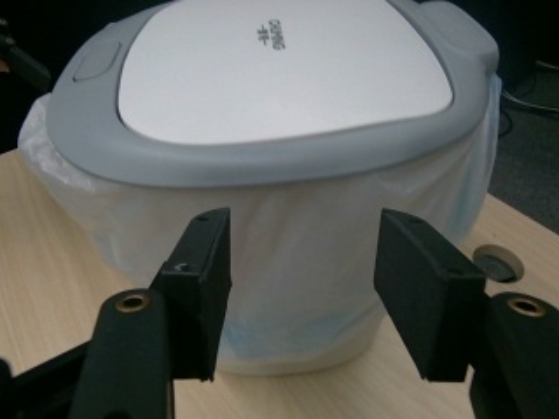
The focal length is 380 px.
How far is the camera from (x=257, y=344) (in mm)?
230

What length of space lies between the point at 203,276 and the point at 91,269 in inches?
15.26

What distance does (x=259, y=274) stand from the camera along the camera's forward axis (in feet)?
0.61

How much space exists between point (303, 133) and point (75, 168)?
9.4 centimetres

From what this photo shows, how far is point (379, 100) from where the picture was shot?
0.521ft

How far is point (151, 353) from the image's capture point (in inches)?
2.19

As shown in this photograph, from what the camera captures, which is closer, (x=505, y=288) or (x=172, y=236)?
(x=172, y=236)

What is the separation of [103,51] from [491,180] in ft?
5.14

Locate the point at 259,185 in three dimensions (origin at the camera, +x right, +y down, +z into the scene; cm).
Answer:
(-0.8, -0.9, 14.7)

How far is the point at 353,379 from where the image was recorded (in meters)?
0.32

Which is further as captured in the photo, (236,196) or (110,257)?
(110,257)

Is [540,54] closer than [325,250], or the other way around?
[325,250]

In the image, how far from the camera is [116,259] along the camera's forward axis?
19.8 centimetres

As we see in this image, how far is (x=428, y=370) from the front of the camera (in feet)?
0.25

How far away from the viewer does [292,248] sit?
0.561 ft

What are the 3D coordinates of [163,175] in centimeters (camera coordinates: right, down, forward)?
(-4.4, -1.3, 14.1)

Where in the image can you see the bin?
(282, 131)

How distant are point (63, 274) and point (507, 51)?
191.8 centimetres
